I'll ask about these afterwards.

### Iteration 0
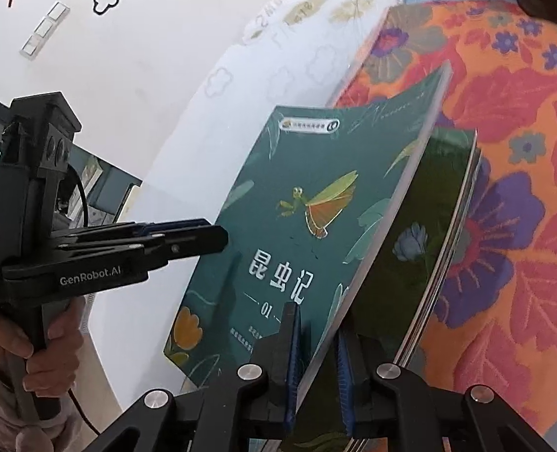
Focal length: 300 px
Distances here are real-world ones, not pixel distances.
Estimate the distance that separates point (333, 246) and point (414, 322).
About 54 millimetres.
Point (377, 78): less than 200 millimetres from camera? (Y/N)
N
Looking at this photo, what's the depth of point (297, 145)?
About 209 millimetres.
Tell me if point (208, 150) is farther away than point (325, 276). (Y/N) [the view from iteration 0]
Y

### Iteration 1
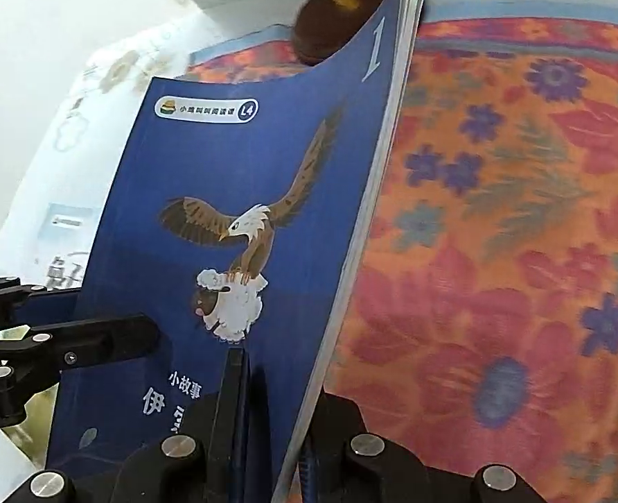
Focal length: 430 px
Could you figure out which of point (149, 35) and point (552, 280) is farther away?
Probably point (149, 35).
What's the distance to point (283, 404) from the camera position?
Roughly 100 millimetres.
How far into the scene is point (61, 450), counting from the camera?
About 162 millimetres.
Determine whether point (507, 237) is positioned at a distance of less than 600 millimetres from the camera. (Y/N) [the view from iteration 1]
Y
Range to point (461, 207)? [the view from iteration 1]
Approximately 252 millimetres.
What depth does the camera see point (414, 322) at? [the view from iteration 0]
129 millimetres from the camera.
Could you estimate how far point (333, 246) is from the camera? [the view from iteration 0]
138 millimetres, roughly.
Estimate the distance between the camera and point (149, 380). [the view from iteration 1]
162 millimetres, roughly.
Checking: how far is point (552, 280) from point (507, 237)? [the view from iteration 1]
It comes to 38 millimetres.
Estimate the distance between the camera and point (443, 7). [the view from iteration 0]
Point (443, 7) sits about 227 millimetres away.
